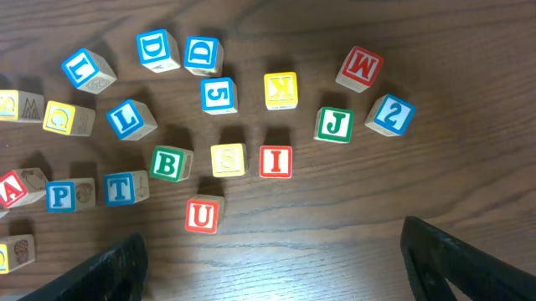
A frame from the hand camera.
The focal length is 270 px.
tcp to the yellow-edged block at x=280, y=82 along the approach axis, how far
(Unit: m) 0.185 m
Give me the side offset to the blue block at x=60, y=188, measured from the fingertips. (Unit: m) left by 0.204 m
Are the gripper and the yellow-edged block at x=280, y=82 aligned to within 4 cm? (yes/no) yes
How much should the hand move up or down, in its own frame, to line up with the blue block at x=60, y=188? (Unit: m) down by 0.075 m
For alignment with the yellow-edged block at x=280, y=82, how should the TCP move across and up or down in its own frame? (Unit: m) right by 0.013 m; up by 0.023 m
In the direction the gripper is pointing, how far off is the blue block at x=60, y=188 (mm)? 153 mm
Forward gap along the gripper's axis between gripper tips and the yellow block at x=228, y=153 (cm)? 16.0 cm
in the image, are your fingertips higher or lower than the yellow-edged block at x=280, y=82 lower
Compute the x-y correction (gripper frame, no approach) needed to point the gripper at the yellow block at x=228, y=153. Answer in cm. left by 3.6 cm; down by 3.9 cm
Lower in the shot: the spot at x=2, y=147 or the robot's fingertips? the robot's fingertips
